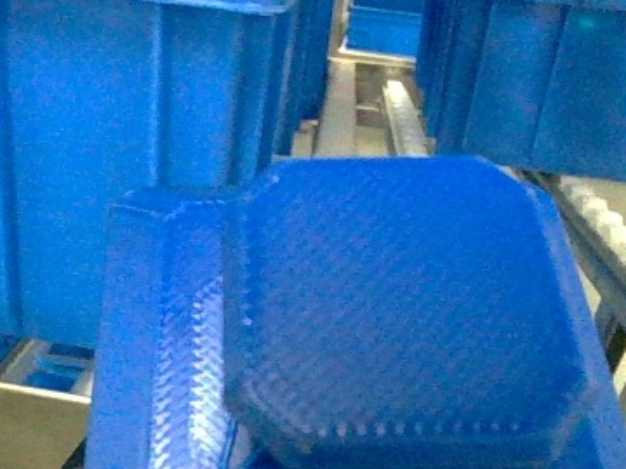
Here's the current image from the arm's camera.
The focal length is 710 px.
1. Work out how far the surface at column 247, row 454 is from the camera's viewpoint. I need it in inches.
around 2.3 in
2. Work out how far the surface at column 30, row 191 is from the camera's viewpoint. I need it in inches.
around 11.2 in
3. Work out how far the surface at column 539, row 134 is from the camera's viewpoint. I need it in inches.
around 27.6 in
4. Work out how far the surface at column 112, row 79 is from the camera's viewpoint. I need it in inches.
around 10.4 in
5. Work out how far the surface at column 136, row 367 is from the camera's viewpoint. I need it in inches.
around 2.4 in
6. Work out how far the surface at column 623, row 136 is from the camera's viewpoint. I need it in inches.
around 27.4 in
